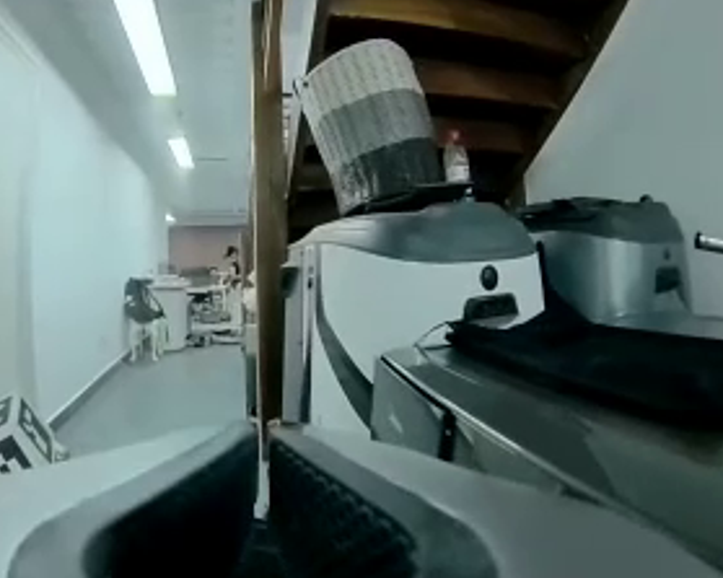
Question: Tell me the distance from the camera to pixel <47, 190>. Answer in a sentence.
Answer: Along the camera's viewing axis, pixel <47, 190> is 1.68 m out.

Question: Tell me the distance from the camera to pixel <382, 265>. Answer in a sentence.
Answer: Along the camera's viewing axis, pixel <382, 265> is 0.81 m out.

Question: Tell me the distance from the camera to pixel <115, 348>. Answer in a sentence.
Answer: Along the camera's viewing axis, pixel <115, 348> is 2.99 m out.

Question: Tell me the distance from the camera to pixel <270, 169>. Answer in a sentence.
Answer: Along the camera's viewing axis, pixel <270, 169> is 1.75 m out.

Question: Tell me the distance from the camera to pixel <76, 55>. Answer in a sentence.
Answer: Along the camera's viewing axis, pixel <76, 55> is 1.82 m out.

Question: Tell me the distance from the camera to pixel <50, 211>. Answer in a sentence.
Answer: Along the camera's viewing axis, pixel <50, 211> is 1.74 m out.

Question: How far away does pixel <141, 32> sit from the point where this was shot? Answer in a sentence.
Answer: Seen from the camera, pixel <141, 32> lies at a depth of 1.58 m.

Question: How far do you reckon pixel <270, 169> is from pixel <47, 190>? Answer in a sentence.
Answer: A string stretched from pixel <270, 169> to pixel <47, 190> would measure 1.31 m.

